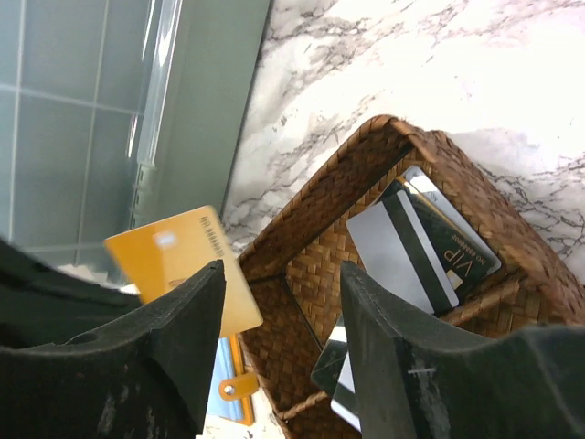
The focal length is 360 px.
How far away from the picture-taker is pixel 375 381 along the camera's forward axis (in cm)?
8.1

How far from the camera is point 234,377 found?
1.234 ft

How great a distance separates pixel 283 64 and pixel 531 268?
26.7 cm

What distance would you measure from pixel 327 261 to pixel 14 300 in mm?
213

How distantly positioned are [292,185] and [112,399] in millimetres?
279

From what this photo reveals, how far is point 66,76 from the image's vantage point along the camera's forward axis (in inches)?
9.14

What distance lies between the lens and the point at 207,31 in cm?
28.2

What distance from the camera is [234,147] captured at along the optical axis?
362 mm

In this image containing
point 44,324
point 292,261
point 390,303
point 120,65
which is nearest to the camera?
point 390,303

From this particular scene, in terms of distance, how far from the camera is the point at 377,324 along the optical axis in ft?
0.267

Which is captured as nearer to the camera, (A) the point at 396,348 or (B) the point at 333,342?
(A) the point at 396,348

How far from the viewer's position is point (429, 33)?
0.247 m

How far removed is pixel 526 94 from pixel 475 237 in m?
0.091

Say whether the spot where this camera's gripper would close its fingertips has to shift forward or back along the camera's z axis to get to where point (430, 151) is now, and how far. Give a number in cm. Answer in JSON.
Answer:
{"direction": "forward", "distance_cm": 2.7}

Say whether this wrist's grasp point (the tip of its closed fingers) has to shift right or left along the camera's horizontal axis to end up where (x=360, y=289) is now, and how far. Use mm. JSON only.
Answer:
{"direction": "right", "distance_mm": 25}

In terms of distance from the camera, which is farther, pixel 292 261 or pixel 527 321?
pixel 292 261

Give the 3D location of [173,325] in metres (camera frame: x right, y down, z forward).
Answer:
(-0.030, 0.025, 0.087)

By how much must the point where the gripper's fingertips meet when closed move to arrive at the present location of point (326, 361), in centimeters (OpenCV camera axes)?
(2.5, 6.4, 6.4)

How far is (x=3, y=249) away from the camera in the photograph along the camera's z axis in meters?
0.179

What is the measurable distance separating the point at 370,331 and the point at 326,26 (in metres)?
0.285

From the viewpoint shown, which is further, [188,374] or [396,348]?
[188,374]

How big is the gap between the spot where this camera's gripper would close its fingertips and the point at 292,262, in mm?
182

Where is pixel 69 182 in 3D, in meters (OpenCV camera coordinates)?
(-0.164, -0.029, 0.257)

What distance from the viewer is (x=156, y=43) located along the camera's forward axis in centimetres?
25.2

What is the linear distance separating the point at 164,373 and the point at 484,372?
6.8 cm

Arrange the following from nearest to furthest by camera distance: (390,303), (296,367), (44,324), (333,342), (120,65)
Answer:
(390,303) < (44,324) < (333,342) < (120,65) < (296,367)

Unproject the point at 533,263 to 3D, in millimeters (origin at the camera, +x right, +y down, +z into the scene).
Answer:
(101, 18, 150)
